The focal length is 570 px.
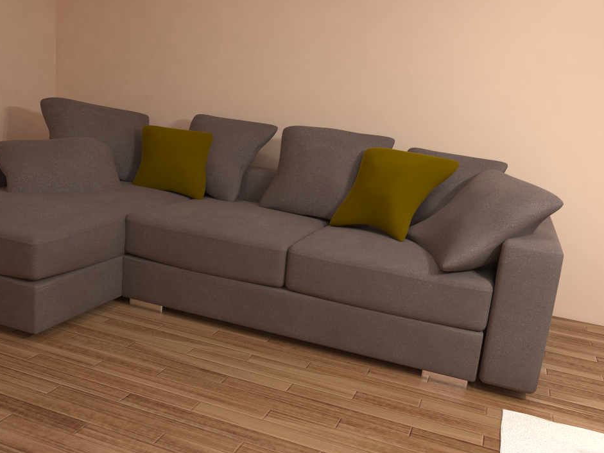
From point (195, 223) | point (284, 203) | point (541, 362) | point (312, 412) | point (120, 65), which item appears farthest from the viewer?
point (120, 65)

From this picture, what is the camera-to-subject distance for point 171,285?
3214mm

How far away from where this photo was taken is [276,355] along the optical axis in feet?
9.53

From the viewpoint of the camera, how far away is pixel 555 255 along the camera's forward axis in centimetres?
249

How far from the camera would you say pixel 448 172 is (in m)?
3.13

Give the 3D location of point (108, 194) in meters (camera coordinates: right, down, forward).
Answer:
(-1.20, -0.20, 3.56)

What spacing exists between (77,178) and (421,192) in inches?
81.3

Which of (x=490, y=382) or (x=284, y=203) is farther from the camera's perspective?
(x=284, y=203)

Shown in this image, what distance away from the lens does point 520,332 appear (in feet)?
8.50

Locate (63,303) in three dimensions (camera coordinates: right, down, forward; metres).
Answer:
(-1.21, 0.39, 2.91)

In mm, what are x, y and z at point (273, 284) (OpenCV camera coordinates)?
(-148, 305, 2993)

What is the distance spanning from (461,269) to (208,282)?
1.34 meters

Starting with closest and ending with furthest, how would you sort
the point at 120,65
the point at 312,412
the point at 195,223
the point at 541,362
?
the point at 312,412
the point at 541,362
the point at 195,223
the point at 120,65

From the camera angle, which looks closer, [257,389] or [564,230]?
[257,389]

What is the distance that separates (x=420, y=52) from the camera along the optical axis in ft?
12.8

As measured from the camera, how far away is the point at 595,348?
3417 mm

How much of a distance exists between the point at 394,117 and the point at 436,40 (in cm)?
59

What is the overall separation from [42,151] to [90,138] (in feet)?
1.19

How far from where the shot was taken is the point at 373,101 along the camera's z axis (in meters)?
4.09

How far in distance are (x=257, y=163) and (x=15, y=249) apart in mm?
2133

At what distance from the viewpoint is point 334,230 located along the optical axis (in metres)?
3.30

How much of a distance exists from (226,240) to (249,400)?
90cm

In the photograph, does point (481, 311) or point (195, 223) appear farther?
point (195, 223)
